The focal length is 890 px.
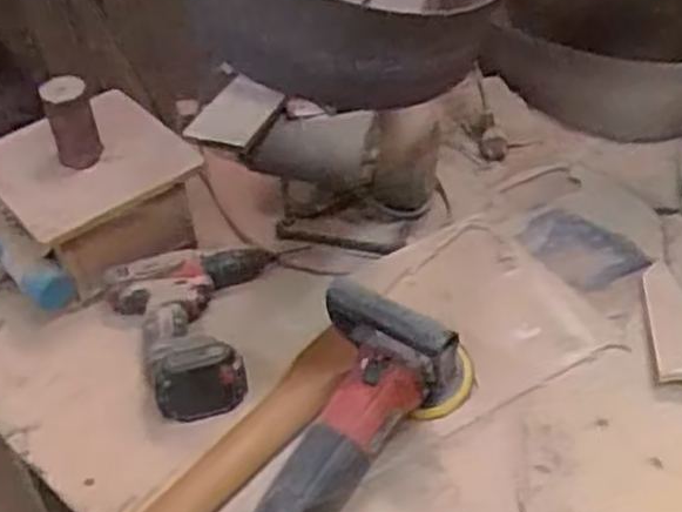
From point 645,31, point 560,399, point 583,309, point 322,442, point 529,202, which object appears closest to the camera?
point 322,442

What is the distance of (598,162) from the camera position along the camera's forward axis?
3.702 feet

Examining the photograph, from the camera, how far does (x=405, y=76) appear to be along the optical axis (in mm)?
811

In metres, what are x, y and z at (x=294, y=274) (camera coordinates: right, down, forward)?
(-0.053, 0.021, 1.018)

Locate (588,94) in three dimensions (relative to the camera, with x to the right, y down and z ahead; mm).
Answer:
(332, -216, 1205)

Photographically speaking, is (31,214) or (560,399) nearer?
(560,399)

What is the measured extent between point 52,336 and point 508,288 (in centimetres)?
50.8

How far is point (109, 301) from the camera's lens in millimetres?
984

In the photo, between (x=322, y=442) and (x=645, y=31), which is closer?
(x=322, y=442)

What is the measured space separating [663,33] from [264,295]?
68.5 cm

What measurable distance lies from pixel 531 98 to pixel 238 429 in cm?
63.8

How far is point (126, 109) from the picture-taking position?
1.036m

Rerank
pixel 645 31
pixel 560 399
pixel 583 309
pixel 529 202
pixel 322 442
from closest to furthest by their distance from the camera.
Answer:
pixel 322 442, pixel 560 399, pixel 583 309, pixel 529 202, pixel 645 31

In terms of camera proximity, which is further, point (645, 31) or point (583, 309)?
point (645, 31)

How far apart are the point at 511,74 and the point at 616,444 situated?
561 millimetres

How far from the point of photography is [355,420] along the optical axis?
791 mm

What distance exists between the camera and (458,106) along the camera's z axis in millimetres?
1166

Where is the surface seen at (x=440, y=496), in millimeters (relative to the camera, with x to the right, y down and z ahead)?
(92, 221, 815)

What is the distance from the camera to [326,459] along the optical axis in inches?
30.49

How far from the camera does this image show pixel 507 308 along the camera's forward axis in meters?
0.964

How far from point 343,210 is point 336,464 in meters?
0.371

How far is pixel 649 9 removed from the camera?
1.239 m

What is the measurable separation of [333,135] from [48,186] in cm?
35.2
